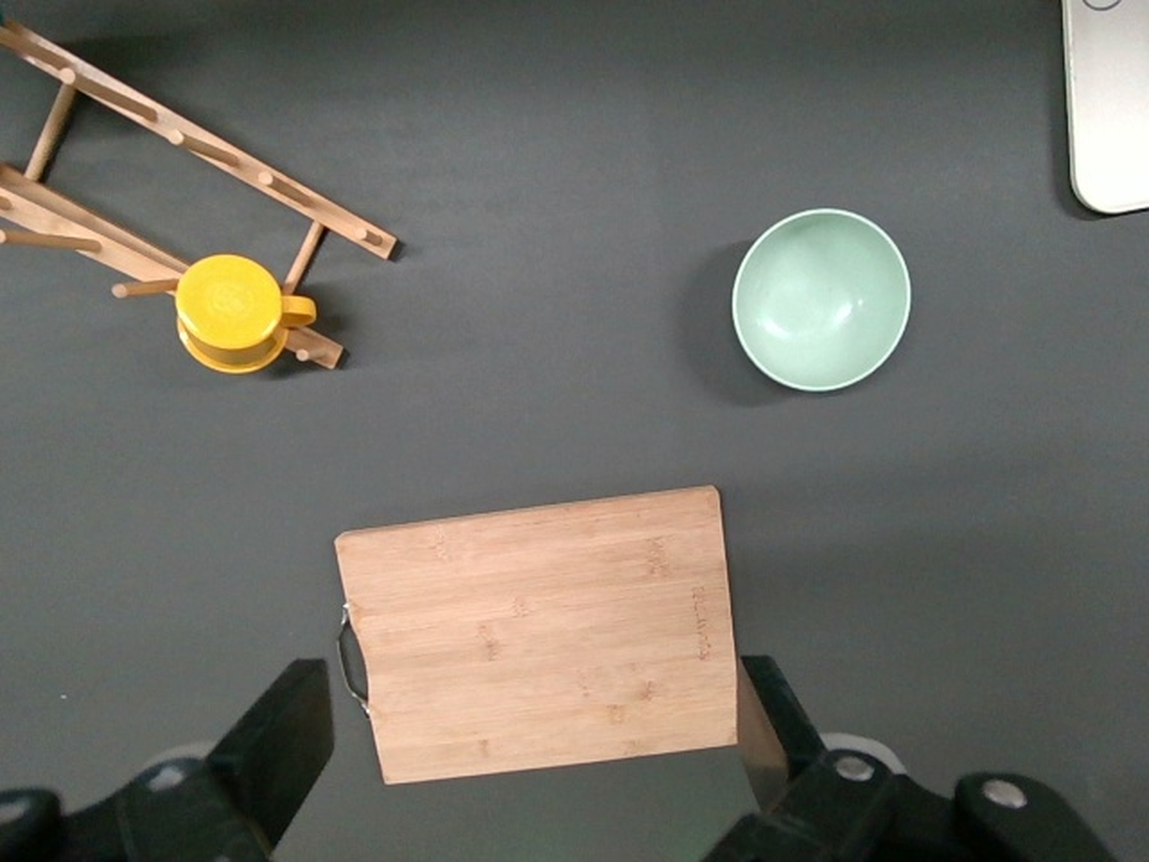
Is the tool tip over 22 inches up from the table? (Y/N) N
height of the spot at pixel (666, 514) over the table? 0.6 inches
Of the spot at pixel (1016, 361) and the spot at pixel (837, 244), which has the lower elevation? the spot at pixel (1016, 361)
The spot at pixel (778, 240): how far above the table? 1.2 inches
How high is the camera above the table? 23.2 inches
